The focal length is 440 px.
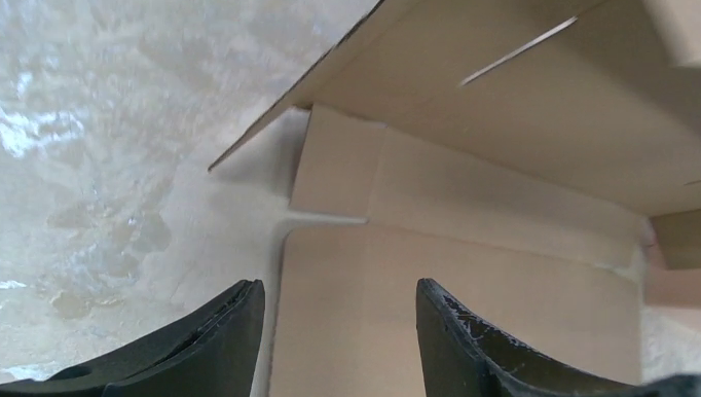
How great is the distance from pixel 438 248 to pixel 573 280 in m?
0.16

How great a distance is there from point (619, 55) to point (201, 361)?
0.20 metres

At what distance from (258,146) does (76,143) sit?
8.4 cm

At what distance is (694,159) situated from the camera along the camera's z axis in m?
0.30

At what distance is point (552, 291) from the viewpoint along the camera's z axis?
36.0cm

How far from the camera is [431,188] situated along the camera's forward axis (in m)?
0.30

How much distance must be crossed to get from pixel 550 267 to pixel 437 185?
138 mm

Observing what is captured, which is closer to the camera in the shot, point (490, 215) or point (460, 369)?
point (460, 369)

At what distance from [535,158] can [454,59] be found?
15.2 centimetres

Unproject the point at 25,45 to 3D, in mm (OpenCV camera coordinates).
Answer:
(-140, -65, 194)

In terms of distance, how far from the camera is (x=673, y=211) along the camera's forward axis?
427mm

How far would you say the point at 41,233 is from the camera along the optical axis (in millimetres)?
186

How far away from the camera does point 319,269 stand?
25.1 cm

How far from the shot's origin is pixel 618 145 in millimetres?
288

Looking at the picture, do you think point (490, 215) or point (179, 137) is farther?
point (490, 215)

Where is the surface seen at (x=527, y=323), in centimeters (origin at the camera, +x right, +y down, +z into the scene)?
(13.9, 9.8, 33.8)

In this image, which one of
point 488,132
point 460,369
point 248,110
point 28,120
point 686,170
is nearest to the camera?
point 460,369

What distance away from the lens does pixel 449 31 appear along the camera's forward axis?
181 millimetres

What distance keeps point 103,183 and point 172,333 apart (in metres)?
0.14

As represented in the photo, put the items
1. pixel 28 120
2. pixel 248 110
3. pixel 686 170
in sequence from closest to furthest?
pixel 28 120 < pixel 248 110 < pixel 686 170

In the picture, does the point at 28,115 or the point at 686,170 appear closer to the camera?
the point at 28,115

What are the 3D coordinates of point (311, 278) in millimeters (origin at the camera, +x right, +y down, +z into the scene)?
(-21, 45, 248)

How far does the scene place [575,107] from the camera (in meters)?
0.24
